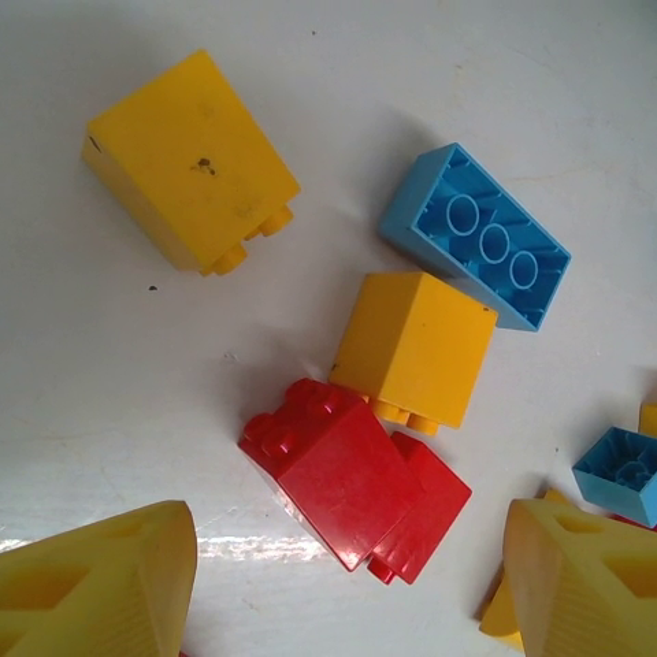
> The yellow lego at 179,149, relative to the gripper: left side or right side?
left
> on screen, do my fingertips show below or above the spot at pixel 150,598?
above
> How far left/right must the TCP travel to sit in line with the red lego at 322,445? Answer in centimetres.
left by 0.7cm
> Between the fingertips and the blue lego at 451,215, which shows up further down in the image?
the fingertips
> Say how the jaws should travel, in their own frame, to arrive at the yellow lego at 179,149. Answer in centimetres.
left by 3.7cm, then up by 5.6cm, then forward by 5.4cm
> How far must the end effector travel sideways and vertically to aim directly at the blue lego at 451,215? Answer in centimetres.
right by 3.4cm, then up by 2.9cm
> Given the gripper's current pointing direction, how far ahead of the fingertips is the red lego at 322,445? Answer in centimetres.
4.5cm
